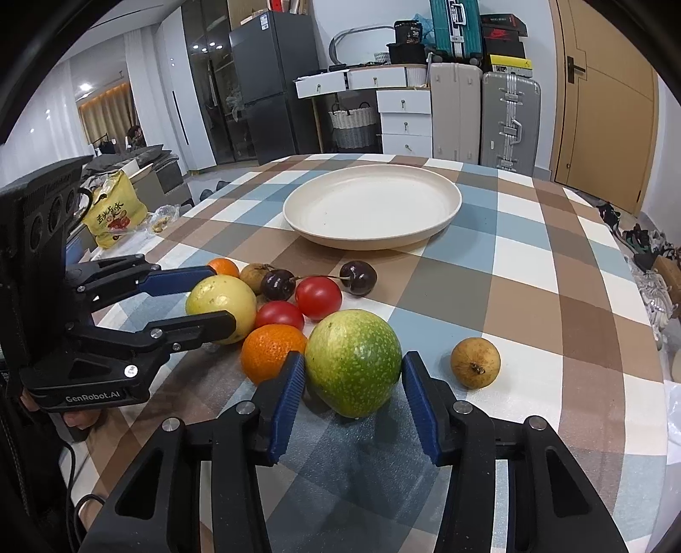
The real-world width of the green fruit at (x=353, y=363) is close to 4.8cm.
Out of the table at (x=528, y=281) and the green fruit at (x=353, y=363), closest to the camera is the green fruit.
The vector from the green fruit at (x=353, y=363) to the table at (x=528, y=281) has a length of 19.2cm.
